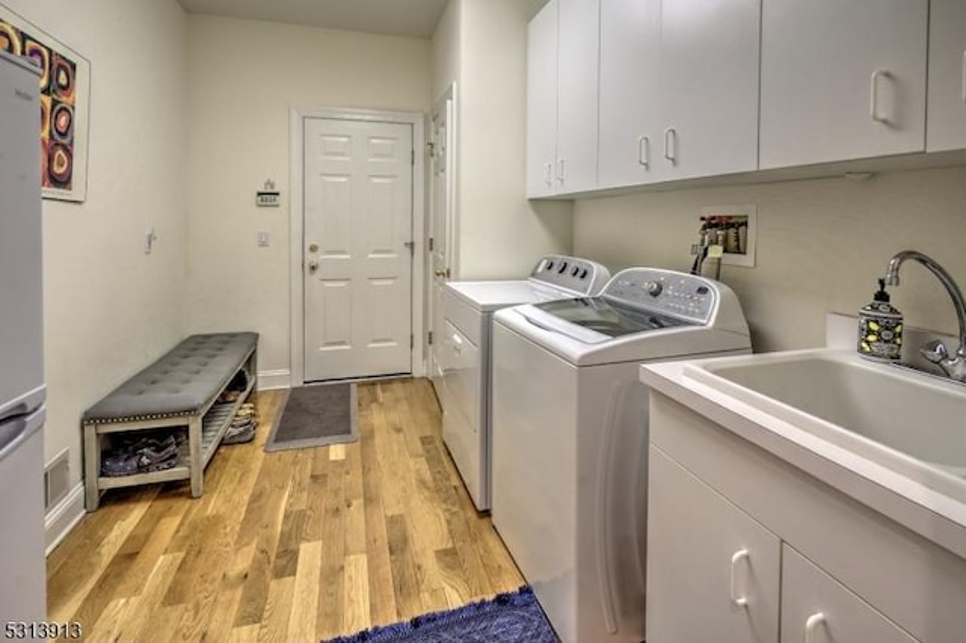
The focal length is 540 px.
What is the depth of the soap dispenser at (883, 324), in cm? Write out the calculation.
Opposite edges: (883, 278), (879, 359)
Physical span ≈ 18.5 cm
Span in the image = √((883 − 879)² + (359 − 278)²) = 81 px
Distance = focal length × physical span / span in the image = 540 × 18.5 / 81 = 123.3 cm
